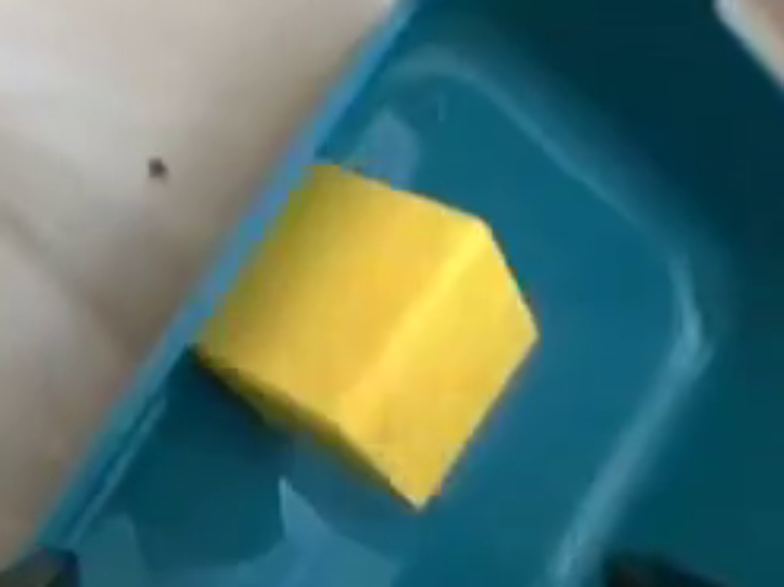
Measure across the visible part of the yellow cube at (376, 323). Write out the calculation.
Physical span ~ 3.3 cm
Edges: (307, 430), (454, 207)
Apparent span = sqrt((454 - 307)**2 + (430 - 207)**2) = 267 px
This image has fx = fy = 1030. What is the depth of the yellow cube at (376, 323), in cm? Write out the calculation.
Distance = focal length * physical span / apparent span = 1030 * 3.3 / 267 = 12.7 cm
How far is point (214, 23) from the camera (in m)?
0.149
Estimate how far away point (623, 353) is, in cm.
17.5
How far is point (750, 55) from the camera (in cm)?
13.7
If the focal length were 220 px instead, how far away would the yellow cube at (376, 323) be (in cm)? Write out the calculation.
Distance = focal length * physical span / apparent span = 220 * 3.3 / 267 = 2.7 cm
